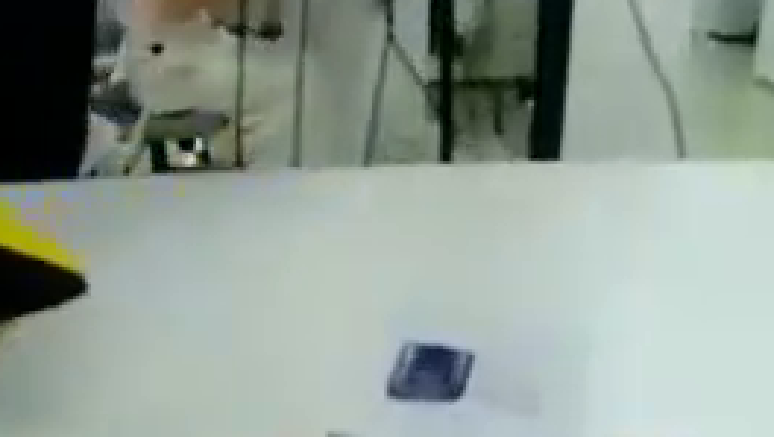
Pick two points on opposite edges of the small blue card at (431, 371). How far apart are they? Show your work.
True span: about 2.3 cm
Edges: (391, 371), (470, 371)
Span in pixels = 470 - 391 = 79 px
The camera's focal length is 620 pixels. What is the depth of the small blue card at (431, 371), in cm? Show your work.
Depth = focal length * true span / span in pixels = 620 * 2.3 / 79 = 18.1 cm
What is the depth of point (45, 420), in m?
0.14
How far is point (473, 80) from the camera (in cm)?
210.0
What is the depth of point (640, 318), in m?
0.20
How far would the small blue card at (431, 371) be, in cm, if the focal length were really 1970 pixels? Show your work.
Depth = focal length * true span / span in pixels = 1970 * 2.3 / 79 = 57.4 cm
